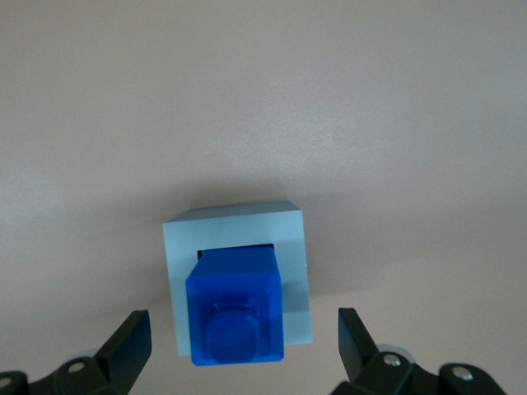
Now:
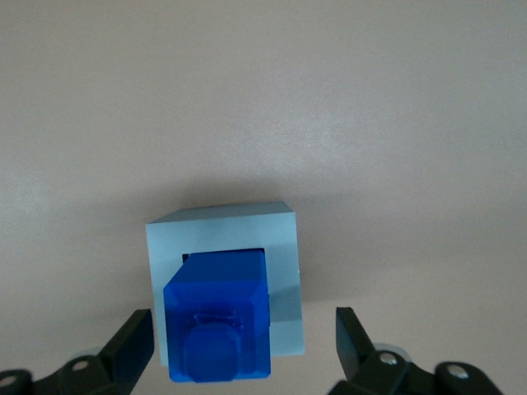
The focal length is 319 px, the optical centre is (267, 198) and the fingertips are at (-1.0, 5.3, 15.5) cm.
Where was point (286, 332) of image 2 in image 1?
[295, 322]
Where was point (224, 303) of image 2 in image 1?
[242, 292]
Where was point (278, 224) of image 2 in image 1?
[286, 221]
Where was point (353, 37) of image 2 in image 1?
[353, 43]
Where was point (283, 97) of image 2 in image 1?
[287, 101]
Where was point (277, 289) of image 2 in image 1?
[286, 281]
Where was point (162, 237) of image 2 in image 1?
[178, 235]
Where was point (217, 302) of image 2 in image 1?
[235, 292]
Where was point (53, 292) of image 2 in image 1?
[69, 290]
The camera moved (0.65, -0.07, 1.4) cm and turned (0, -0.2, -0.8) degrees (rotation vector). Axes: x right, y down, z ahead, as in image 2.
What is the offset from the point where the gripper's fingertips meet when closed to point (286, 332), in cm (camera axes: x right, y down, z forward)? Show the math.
Match in image 1: (295, 322)
Lens distortion: small
Without the rotation = (295, 322) rotated by (0, 0.2, 0.8) degrees = (294, 322)
Disparity in y = 322 - 332 = -10 px
Pixels from centre = 322 - 198 = 124 px
Depth = (focal length · move down - pixels from centre · move ahead) / disparity = (319 · (-0.07) - 124 · 1.4) / (-10) = (-22.33 - 173.6) / (-10) = -195.93 / (-10) = 19.6 cm
Right of the camera ≈ 1.2 cm
Down from the camera ≈ 8.4 cm
From the fingertips = (right, down, depth) - fingertips = (1.2, 8.4, 19.6) - (-1.0, 5.3, 15.5) = (2.2, 3.1, 4.1) cm
Would closing now pinch that exact spot? no
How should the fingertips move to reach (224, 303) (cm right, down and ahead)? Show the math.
Match in image 1: (242, 292)
Lens distortion: small
Without the rotation = (242, 292) rotated by (0, 0.2, 0.8) degrees = (242, 292)
Disparity in x = 242 - 224 = 18 px
Pixels from centre = 242 - 267 = -25 px
Depth = (focal length · move right - pixels from centre · move ahead) / disparity = (319 · 0.65 - (-25) · 1.4) / 18 = (207.35 - (-35)) / 18 = 242.35 / 18 = 13.5 cm
Right of the camera = (x - centre x) · depth / focal length = (224 - 267) · 13.5 / 319 = -1.8 cm
Down from the camera = (y - centre y) · depth / focal length = (303 - 198) · 13.5 / 319 = 4.4 cm
From the fingertips = (right, down, depth) - fingertips = (-1.8, 4.4, 13.5) - (-1.0, 5.3, 15.5) = (-0.8, -0.9, -2.0) cm
Would closing now pinch that exact spot? maybe
